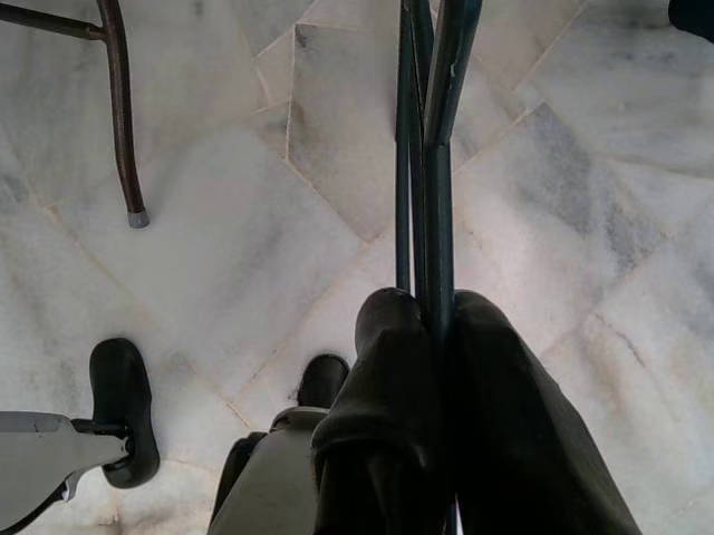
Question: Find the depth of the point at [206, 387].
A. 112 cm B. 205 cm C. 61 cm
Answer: C

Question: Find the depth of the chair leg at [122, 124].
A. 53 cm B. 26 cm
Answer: A

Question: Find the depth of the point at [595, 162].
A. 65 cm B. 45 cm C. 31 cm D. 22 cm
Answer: A

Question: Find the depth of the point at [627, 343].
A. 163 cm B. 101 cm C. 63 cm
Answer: C

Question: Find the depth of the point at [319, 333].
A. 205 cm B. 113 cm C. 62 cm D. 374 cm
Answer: C

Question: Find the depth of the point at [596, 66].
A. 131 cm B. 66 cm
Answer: B

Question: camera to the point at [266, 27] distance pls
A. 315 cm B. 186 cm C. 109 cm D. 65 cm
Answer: D

